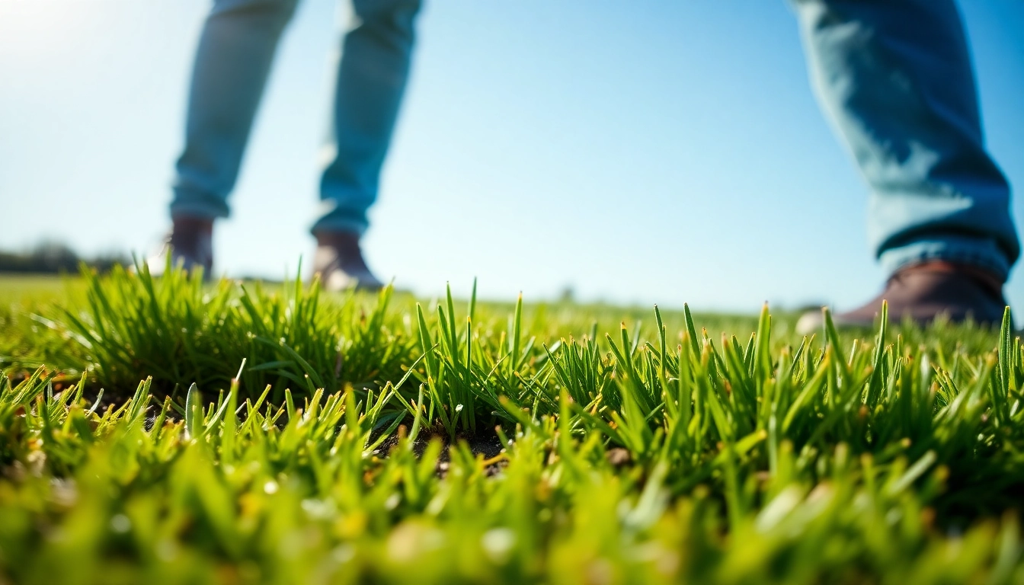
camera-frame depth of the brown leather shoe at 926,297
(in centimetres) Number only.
84.7
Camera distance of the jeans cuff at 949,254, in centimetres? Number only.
82.7
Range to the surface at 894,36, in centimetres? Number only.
84.1
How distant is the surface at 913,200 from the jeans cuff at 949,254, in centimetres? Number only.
7.6
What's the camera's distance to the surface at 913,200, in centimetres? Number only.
84.9
